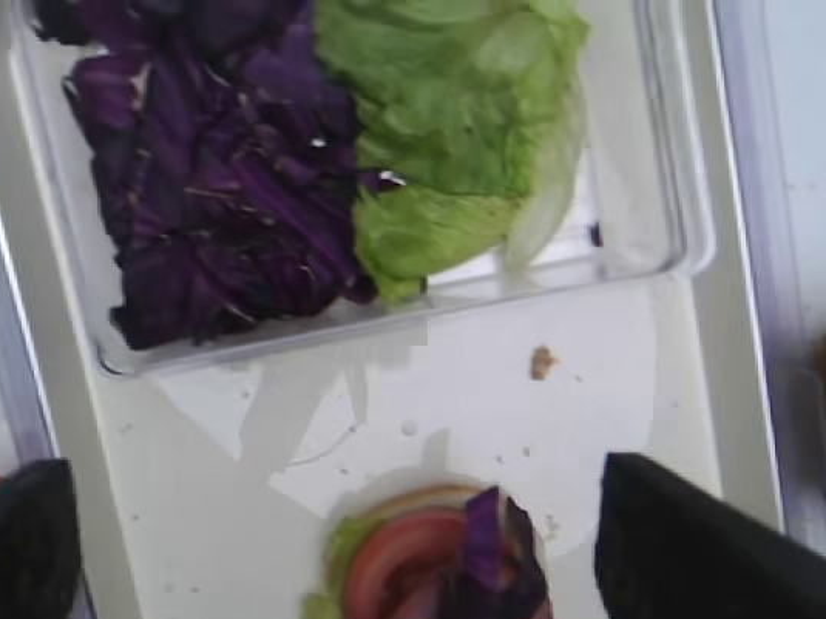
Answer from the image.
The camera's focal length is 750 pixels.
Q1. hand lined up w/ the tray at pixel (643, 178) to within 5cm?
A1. no

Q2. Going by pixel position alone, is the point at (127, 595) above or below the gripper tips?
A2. below

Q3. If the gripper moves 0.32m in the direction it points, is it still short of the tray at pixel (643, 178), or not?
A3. no

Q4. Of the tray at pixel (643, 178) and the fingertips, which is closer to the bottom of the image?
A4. the fingertips

